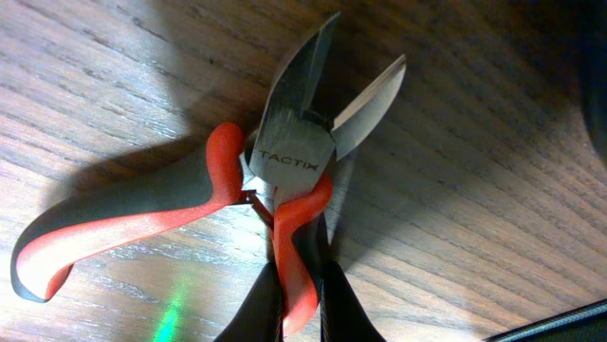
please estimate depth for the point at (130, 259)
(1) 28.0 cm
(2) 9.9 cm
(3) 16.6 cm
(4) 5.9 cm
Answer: (2)
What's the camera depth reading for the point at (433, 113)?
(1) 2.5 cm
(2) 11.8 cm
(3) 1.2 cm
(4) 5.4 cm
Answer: (4)
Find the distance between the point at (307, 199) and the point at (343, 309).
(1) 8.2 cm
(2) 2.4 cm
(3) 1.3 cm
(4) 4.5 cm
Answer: (2)
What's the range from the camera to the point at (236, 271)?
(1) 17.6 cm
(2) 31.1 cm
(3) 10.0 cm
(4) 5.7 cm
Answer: (3)
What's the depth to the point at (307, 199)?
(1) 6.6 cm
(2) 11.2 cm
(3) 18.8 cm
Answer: (1)
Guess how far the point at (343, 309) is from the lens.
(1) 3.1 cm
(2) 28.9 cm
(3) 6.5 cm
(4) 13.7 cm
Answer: (3)
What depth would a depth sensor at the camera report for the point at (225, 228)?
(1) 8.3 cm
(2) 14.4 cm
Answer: (1)
